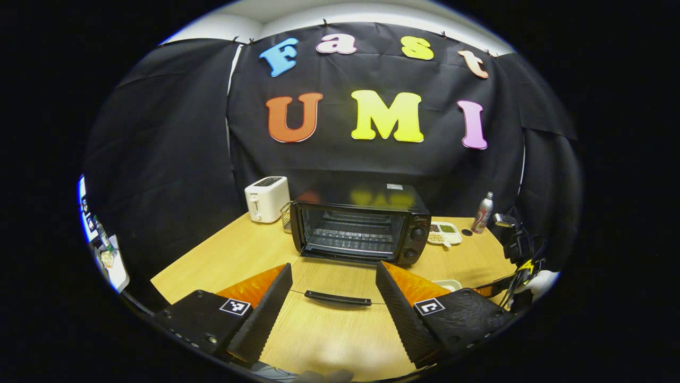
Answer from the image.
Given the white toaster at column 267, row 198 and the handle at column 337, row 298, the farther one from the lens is the white toaster.
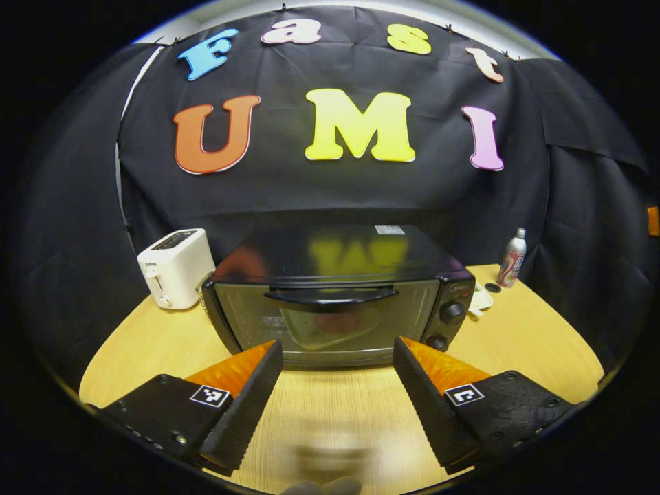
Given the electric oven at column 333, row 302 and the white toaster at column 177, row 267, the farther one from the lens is the white toaster.
